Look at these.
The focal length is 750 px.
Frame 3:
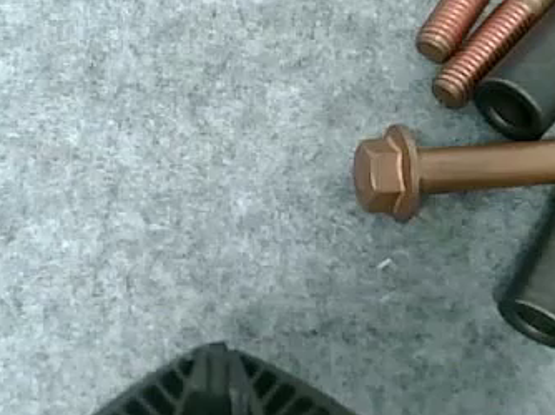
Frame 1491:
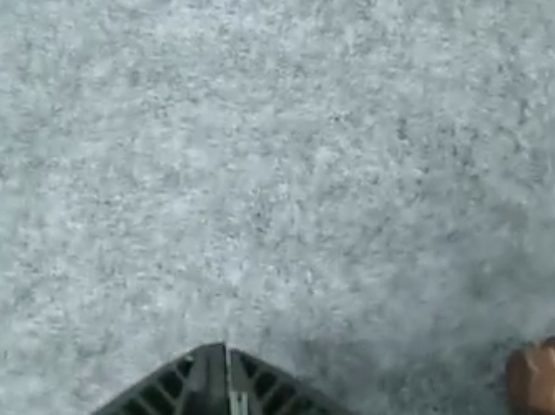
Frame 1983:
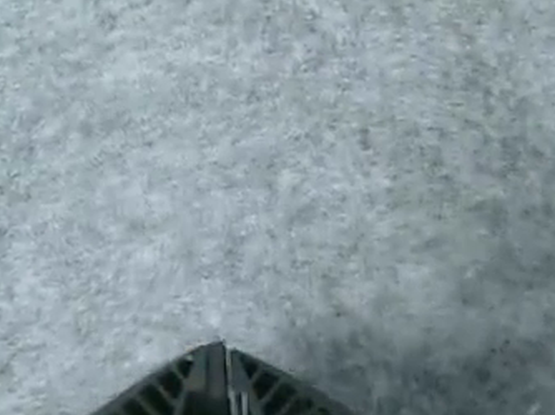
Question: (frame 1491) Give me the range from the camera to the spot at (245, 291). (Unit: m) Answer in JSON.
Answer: {"result_m": 0.180}

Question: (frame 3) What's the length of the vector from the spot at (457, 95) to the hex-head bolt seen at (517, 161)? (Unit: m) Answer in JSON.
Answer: {"result_m": 0.021}

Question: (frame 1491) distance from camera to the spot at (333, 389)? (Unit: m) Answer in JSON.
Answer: {"result_m": 0.169}

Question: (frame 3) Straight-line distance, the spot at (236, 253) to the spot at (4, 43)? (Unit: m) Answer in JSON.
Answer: {"result_m": 0.074}

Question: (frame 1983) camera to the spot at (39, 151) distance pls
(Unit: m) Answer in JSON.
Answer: {"result_m": 0.202}

